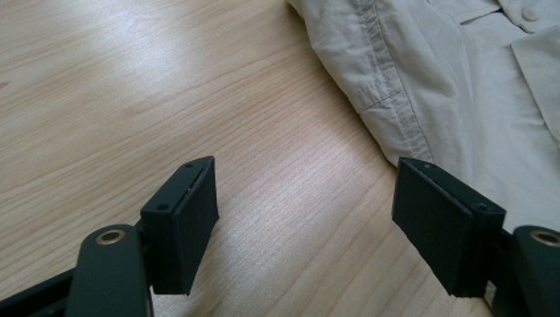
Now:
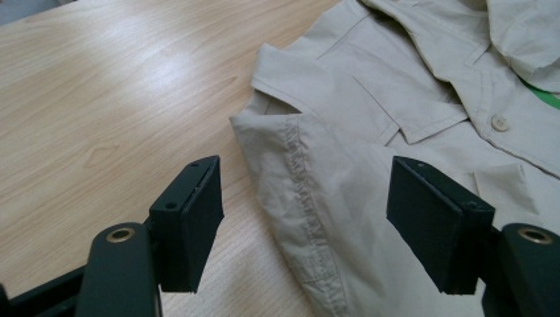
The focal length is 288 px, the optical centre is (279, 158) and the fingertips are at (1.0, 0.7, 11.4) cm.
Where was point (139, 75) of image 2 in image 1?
out of view
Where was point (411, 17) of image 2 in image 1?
out of view
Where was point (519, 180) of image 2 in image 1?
[559, 36]
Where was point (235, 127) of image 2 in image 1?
out of view
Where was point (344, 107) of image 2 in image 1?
out of view
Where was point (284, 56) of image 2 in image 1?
out of view
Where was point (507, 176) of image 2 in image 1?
[547, 36]
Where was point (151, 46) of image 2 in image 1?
out of view
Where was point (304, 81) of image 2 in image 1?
out of view
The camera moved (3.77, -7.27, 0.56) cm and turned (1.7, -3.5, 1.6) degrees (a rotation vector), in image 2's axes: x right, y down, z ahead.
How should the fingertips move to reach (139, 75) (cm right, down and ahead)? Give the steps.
Match in image 1: out of view, so can't triangulate
Depth ~ 20.9 cm
Right of the camera ~ -10.3 cm
Down from the camera ~ -6.1 cm
Offset = (right, down, depth) - fingertips = (-10.3, -6.1, 20.9) - (1.0, 0.7, 11.4) = (-11.3, -6.8, 9.5) cm
Is that point where the fingertips would close? no
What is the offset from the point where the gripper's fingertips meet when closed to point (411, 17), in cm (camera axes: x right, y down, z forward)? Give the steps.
Match in image 1: out of view, so can't triangulate
Depth ~ 22.6 cm
Right of the camera = (x - centre x) * depth / focal length = (411 - 279) * 22.6 / 288 = 10.4 cm
Down from the camera = (y - centre y) * depth / focal length = (17 - 158) * 22.6 / 288 = -11.1 cm
Offset = (right, down, depth) - fingertips = (10.4, -11.1, 22.6) - (1.0, 0.7, 11.4) = (9.4, -11.8, 11.2) cm
Is that point where the fingertips would close? no
